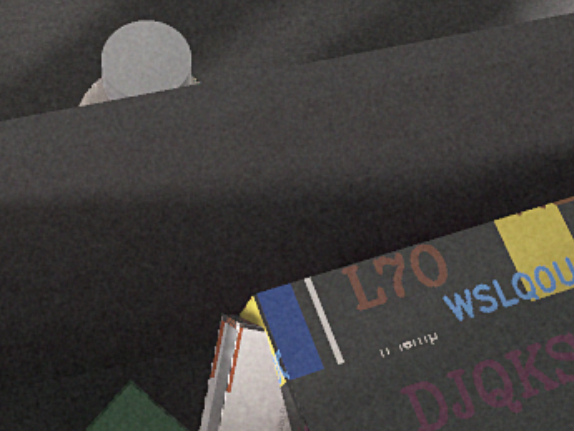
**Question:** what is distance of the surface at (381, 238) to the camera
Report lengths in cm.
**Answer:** 45.7cm

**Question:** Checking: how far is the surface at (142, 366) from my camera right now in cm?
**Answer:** 52.5cm

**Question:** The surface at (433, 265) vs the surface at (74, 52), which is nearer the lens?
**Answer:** The surface at (433, 265)

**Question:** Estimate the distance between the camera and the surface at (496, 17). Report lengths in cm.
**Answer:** 61.3cm

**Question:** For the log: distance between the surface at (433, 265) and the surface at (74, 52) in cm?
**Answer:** 27.4cm

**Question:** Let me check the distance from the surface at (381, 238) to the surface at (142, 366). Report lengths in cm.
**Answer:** 13.0cm

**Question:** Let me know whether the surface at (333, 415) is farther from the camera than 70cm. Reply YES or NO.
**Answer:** NO

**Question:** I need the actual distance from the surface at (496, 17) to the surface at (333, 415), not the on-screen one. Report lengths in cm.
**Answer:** 31.8cm

